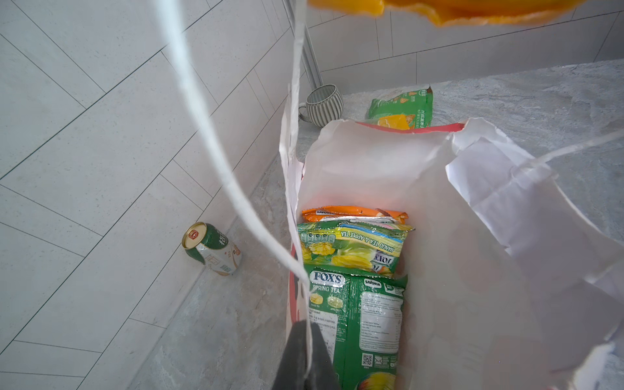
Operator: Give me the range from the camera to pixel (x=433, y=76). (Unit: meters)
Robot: Roughly 0.618 m from the viewpoint.
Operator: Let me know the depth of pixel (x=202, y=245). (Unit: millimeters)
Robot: That's 390 mm.
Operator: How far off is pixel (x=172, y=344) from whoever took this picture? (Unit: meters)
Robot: Estimated at 0.427 m.
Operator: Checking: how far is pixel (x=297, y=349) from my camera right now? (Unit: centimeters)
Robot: The camera is 7.1 cm from pixel (x=297, y=349).
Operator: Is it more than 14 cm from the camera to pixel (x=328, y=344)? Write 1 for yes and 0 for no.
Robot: 1
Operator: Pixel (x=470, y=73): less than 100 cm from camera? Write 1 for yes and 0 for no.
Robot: 1
